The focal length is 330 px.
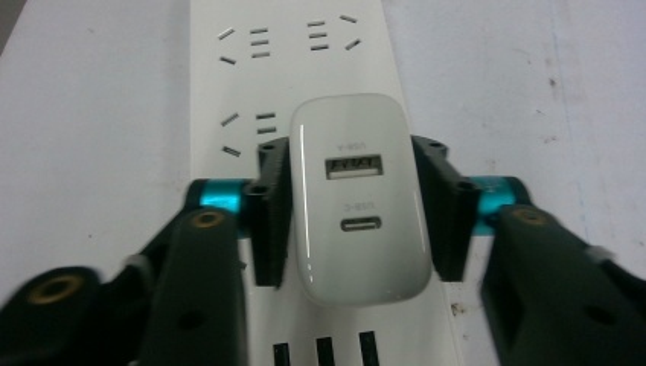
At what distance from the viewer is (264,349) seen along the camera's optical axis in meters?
0.11

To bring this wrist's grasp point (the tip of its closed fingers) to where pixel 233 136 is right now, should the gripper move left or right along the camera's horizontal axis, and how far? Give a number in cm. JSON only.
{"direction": "left", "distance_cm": 4.3}

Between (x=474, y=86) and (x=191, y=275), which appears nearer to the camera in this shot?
(x=191, y=275)

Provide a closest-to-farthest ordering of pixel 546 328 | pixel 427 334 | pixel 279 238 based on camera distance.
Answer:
pixel 546 328 → pixel 279 238 → pixel 427 334

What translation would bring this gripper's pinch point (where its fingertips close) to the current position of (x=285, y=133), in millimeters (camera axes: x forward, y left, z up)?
(16, 23, 26)

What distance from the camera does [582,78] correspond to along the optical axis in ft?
0.55

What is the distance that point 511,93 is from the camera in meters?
0.17

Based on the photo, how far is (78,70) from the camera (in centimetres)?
17.6

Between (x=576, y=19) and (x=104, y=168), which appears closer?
(x=104, y=168)

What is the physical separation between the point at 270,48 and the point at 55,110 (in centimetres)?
12.0

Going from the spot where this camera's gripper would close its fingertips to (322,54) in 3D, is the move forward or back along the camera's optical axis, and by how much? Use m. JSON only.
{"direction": "forward", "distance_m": 0.027}

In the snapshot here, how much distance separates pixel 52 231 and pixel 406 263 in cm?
16.1

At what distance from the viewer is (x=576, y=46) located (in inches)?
6.83

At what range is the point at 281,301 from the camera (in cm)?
11.0

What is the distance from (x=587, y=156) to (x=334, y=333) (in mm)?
144

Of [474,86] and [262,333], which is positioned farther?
[474,86]

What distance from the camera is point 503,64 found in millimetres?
171

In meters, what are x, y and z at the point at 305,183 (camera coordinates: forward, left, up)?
(0.079, 0.004, 0.000)

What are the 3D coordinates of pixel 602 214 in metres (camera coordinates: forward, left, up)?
(0.146, -0.125, -0.014)

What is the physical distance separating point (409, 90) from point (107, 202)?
0.509 ft

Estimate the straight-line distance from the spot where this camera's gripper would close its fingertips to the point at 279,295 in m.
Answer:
0.04

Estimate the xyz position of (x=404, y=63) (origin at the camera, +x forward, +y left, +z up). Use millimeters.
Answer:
(172, -43, 62)

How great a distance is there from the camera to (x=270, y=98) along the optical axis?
0.439ft

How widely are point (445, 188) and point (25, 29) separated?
0.24m

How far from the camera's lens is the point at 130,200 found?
153 millimetres

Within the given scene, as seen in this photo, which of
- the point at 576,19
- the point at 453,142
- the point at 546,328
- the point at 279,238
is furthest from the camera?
the point at 576,19

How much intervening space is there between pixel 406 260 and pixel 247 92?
95 mm
